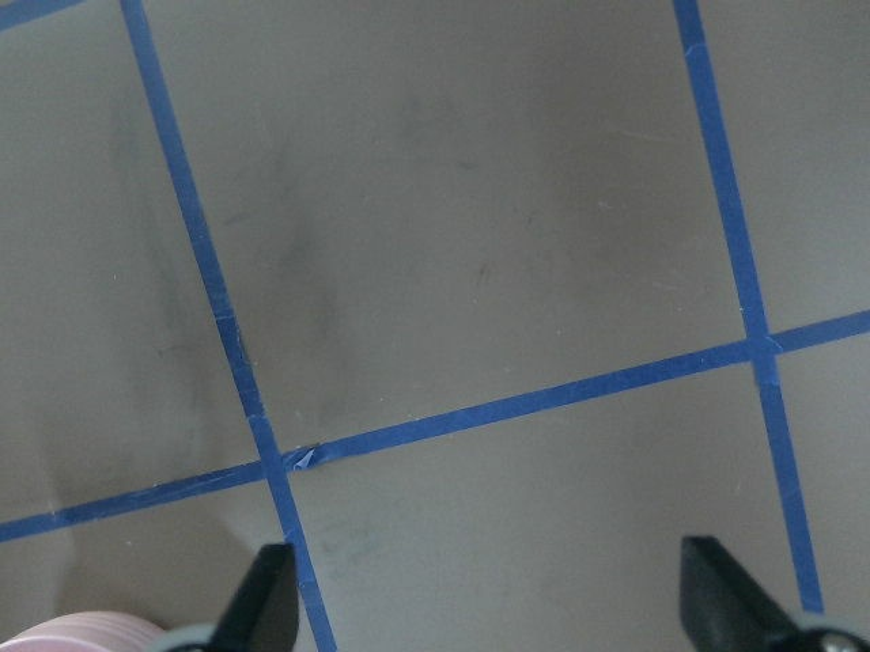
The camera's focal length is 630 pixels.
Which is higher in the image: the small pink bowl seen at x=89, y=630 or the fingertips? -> the fingertips
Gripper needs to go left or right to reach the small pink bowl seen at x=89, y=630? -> left
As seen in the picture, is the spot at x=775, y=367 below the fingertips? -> no
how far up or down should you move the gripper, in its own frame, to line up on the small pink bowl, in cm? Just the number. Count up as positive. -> -8.9
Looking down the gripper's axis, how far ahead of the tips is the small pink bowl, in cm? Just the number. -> 10.8
